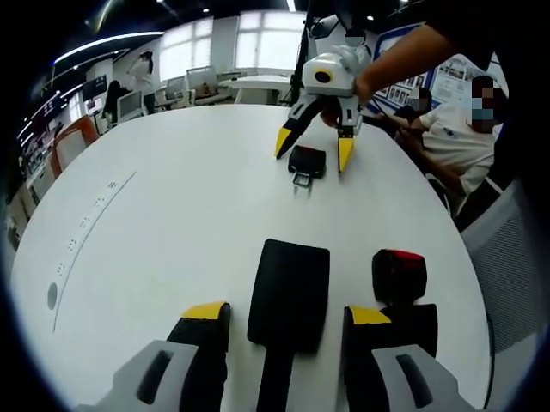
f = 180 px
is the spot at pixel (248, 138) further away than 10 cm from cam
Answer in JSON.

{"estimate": true}

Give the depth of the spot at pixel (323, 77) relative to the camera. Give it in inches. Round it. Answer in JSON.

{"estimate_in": 8}

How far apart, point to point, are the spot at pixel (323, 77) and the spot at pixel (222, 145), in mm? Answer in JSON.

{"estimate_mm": 208}

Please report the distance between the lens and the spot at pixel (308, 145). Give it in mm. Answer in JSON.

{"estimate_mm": 333}

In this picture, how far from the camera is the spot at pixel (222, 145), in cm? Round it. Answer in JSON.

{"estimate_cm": 30}

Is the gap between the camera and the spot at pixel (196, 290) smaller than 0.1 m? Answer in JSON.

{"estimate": false}

